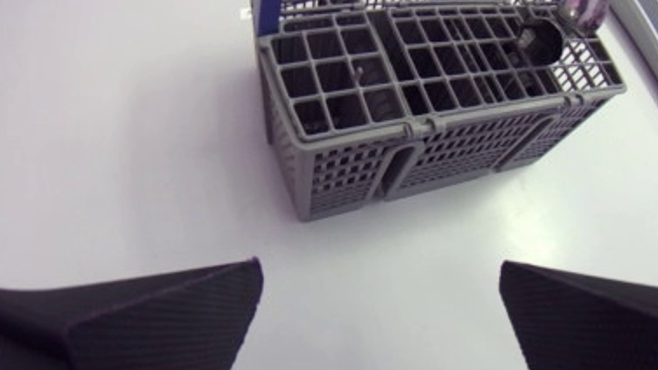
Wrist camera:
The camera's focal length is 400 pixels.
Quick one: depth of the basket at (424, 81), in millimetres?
181 mm
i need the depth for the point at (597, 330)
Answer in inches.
2.3 in
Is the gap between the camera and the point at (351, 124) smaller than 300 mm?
Yep
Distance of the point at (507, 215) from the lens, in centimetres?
28.7 cm
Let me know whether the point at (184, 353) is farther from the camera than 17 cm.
Nope
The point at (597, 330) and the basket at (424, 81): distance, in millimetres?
146 mm
